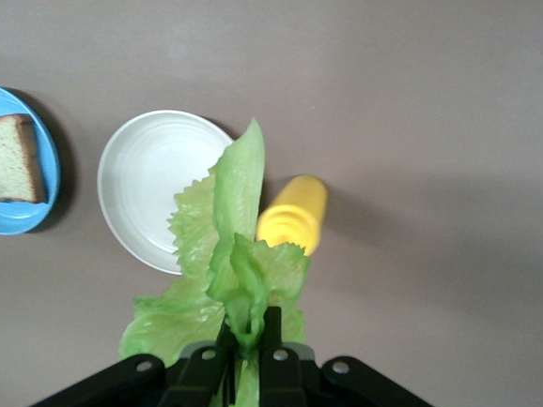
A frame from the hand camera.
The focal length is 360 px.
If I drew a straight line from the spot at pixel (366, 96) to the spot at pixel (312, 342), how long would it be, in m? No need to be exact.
0.31 m or so.
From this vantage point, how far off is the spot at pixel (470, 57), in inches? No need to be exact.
Roughly 14 in.
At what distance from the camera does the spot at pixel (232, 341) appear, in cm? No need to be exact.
I'd estimate 13 cm.
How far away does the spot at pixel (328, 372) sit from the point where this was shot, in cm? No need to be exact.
It's roughly 11 cm from the lens.
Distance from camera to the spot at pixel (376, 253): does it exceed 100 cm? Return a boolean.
False
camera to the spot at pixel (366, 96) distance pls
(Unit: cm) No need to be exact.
Maybe 37 cm.
